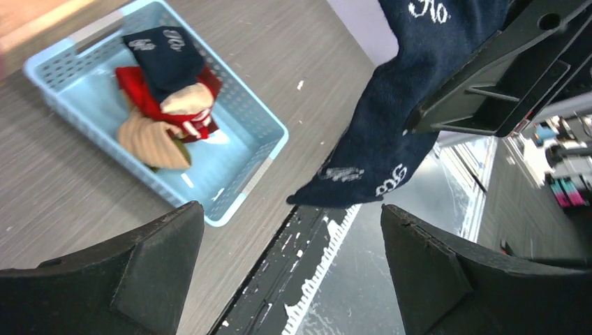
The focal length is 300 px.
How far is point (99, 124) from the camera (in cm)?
42.7
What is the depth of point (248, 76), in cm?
60.4
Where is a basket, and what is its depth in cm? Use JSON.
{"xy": [68, 70], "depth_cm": 38.7}
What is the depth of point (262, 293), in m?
0.52
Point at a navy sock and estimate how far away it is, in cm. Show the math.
Location: (171, 63)
Edge pixels: (152, 29), (183, 87)
Apparent size = √((183 - 152)² + (87 - 29)²) = 66 px
Real size ≈ 8.7 cm
Depth = focal length × real size / apparent size = 300 × 8.7 / 66 = 39.5 cm
